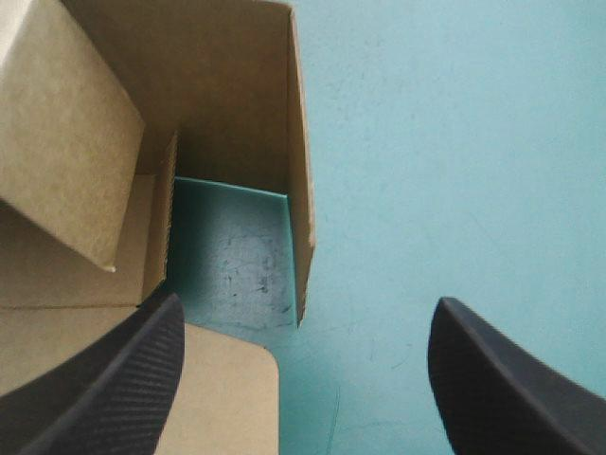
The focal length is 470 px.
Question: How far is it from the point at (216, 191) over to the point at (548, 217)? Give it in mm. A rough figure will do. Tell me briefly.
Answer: Somewhere around 256 millimetres.

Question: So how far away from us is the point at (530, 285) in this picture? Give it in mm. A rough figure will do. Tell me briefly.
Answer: Roughly 345 millimetres.

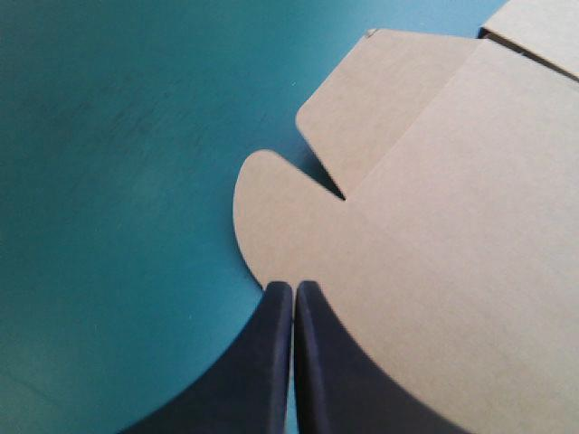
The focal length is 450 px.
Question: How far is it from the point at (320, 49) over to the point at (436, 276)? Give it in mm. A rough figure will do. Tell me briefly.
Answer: Somewhere around 297 millimetres.

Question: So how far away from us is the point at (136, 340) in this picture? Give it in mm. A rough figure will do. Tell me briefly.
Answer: Roughly 347 millimetres.

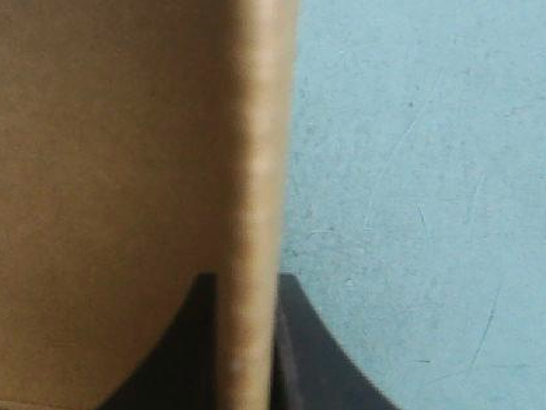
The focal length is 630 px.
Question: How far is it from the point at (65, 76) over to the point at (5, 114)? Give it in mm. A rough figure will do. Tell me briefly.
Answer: Somewhere around 20 millimetres.

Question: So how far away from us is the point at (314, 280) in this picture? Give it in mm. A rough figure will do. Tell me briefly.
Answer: Roughly 305 millimetres.

